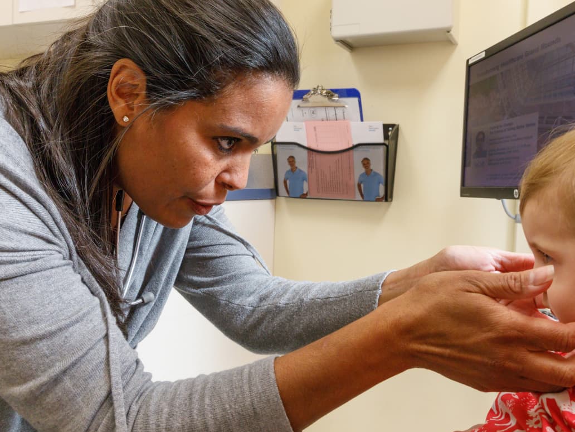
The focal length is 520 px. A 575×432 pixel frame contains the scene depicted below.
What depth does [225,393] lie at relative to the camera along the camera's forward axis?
0.65m

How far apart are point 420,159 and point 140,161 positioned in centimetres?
102

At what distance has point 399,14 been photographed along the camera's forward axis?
4.77 ft

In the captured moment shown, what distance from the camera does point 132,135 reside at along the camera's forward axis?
0.78 m

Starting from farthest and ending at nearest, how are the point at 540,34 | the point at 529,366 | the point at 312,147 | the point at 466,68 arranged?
the point at 312,147, the point at 466,68, the point at 540,34, the point at 529,366

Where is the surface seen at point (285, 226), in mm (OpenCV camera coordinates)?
(-4, 36, 1859)

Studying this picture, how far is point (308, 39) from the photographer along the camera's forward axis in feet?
5.80

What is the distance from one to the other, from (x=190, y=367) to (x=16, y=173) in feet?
3.28

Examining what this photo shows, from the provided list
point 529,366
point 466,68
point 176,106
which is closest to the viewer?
point 529,366

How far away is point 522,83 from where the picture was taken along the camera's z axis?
1.09m

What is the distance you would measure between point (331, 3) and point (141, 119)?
1104 millimetres

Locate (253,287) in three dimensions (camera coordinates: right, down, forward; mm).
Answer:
(-67, 143, 1066)

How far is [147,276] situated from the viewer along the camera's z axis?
107 centimetres

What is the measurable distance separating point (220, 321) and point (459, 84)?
3.28 feet

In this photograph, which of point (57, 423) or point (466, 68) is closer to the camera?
point (57, 423)

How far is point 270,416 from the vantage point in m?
0.62

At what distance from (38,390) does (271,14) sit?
0.57 meters

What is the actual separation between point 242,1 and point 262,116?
16 cm

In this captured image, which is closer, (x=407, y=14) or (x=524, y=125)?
(x=524, y=125)

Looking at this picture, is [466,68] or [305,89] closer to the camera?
[466,68]

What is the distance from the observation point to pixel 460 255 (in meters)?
0.89

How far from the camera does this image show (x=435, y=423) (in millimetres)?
1605

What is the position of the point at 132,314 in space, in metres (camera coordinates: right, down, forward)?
(-0.29, 0.18, 1.02)
